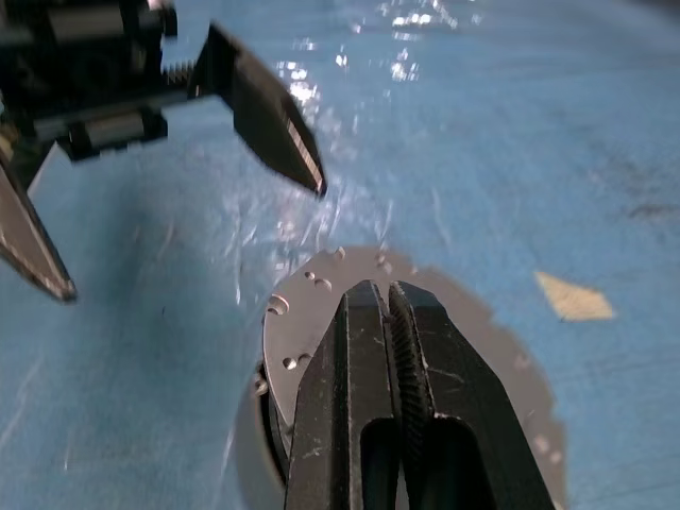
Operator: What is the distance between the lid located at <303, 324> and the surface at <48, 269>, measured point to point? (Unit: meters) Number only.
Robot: 0.06
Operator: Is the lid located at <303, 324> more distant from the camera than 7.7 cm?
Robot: yes
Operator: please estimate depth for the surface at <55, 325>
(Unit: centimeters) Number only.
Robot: 18
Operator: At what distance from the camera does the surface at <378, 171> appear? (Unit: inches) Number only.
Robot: 10
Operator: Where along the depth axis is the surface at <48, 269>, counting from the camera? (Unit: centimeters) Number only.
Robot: 9
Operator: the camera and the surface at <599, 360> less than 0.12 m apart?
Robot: no
